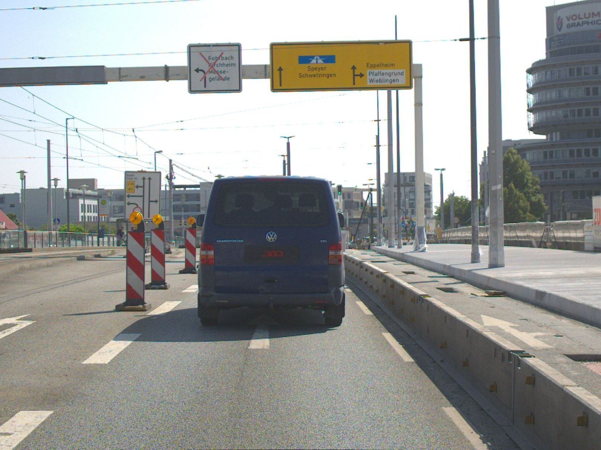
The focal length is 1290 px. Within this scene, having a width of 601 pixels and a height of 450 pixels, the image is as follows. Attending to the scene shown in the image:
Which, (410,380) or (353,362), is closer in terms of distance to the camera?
(410,380)

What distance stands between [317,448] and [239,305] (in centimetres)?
724

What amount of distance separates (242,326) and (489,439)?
812 cm

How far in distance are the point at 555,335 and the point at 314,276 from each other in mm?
3017

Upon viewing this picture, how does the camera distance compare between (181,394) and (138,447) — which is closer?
(138,447)

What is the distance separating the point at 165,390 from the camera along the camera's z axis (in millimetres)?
10727

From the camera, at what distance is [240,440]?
27.6ft

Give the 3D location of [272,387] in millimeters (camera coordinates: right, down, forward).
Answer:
(-236, 1373, 10963)

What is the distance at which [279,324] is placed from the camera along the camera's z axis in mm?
16839

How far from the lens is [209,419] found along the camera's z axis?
930 cm

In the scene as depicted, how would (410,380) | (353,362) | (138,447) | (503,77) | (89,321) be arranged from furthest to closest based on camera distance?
(503,77) → (89,321) → (353,362) → (410,380) → (138,447)

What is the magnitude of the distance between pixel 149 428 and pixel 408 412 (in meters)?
1.99

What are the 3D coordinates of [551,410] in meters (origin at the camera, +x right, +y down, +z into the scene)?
(1.49, 1.10, 7.66)

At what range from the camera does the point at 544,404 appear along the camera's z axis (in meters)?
7.95

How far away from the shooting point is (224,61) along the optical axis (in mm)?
52683

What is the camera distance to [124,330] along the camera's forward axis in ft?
52.5

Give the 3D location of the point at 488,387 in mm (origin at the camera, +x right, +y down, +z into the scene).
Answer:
(1498, 1291, 10283)

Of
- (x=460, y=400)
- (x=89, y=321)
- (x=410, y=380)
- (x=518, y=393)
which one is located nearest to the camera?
(x=518, y=393)

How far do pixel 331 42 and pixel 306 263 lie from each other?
38.0m

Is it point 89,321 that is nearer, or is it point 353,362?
point 353,362

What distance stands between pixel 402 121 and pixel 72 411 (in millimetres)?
65037

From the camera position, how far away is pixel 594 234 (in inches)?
1823

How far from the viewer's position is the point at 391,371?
12.0 m
